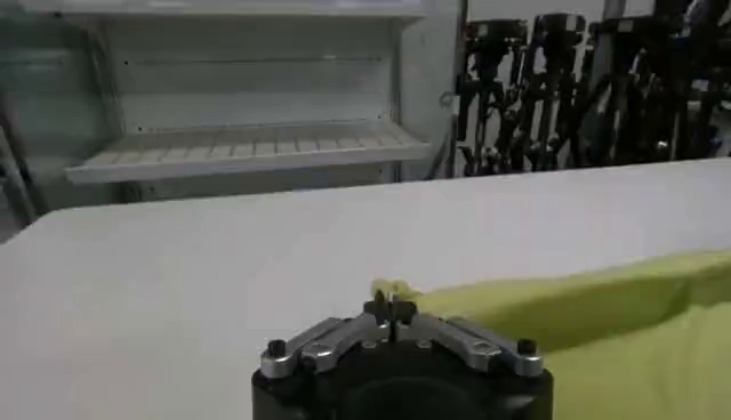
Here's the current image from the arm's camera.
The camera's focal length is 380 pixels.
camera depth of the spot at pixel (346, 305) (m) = 0.32
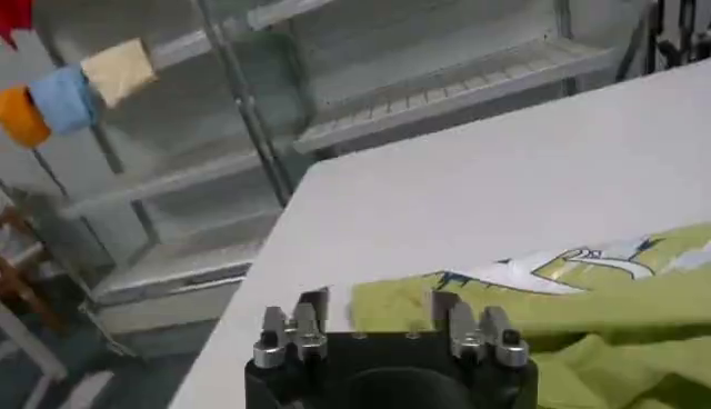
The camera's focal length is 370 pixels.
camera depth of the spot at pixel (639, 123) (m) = 0.43
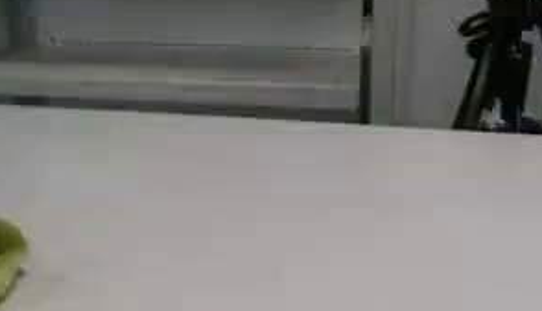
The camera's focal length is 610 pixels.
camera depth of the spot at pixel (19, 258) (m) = 0.36
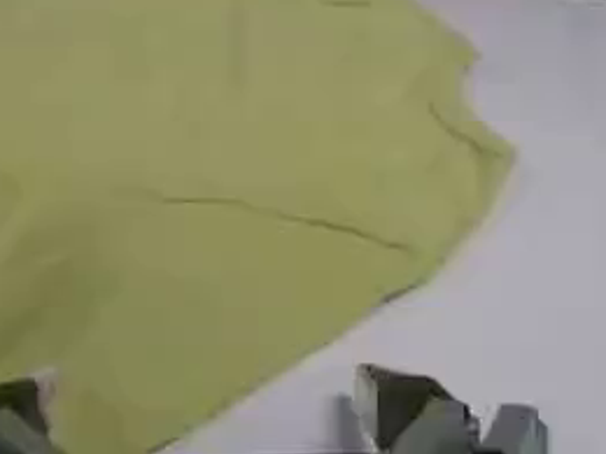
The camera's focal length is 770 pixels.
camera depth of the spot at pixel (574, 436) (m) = 0.25
